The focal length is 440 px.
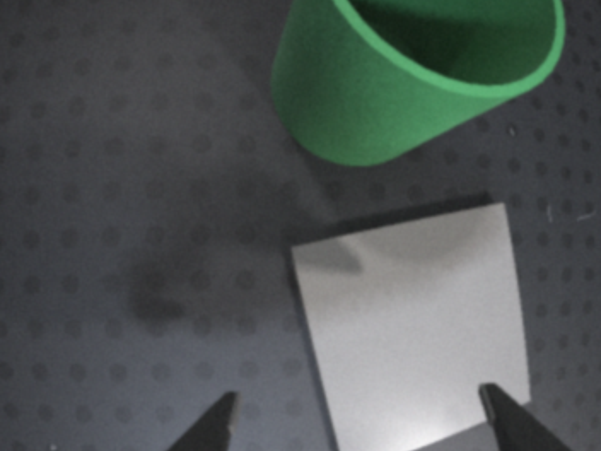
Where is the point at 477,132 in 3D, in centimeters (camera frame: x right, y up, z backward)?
(8.3, 4.6, -19.4)

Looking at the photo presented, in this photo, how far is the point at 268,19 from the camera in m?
0.180

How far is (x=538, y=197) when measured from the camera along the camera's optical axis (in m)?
0.198

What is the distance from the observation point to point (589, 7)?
0.216 m

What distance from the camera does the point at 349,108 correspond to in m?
0.123

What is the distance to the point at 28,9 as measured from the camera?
0.530 feet

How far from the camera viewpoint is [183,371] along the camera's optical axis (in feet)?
0.543

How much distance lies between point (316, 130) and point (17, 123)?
12.8cm

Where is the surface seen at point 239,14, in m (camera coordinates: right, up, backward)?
(-0.028, 0.093, -0.178)

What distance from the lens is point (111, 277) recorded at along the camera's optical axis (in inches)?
6.42

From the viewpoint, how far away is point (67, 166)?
0.533ft
